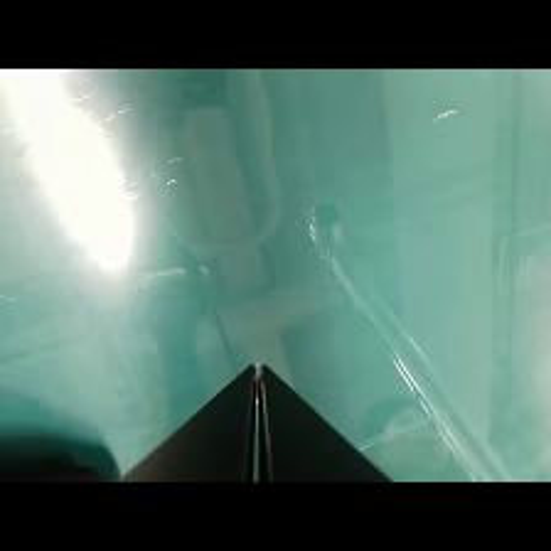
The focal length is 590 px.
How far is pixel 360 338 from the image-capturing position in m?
0.367

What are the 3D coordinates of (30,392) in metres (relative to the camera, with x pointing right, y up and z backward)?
(-0.130, -0.062, -0.339)

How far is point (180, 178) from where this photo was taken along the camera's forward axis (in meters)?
0.290

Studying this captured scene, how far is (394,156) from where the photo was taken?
1.009 ft

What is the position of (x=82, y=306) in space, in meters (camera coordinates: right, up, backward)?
(-0.093, -0.011, -0.317)

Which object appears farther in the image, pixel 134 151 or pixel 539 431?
pixel 539 431

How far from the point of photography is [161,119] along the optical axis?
27.4 centimetres

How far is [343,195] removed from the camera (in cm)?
31.3

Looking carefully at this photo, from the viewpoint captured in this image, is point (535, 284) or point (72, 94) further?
point (535, 284)

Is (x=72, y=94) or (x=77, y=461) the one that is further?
(x=77, y=461)

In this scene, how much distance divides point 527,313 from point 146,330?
24.4 cm

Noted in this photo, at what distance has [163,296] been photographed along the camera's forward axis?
32.3 cm

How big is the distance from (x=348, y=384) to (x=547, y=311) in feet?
0.456

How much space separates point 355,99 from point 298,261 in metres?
0.091

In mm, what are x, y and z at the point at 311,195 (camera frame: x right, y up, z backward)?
(28, 47, -310)

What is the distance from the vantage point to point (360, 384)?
38.7 cm

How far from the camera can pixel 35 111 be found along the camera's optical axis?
26.1cm

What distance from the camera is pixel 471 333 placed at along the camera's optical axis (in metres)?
0.384

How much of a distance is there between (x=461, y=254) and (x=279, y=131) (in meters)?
0.138

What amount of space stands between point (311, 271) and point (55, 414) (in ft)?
0.568

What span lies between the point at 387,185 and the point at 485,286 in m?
0.103
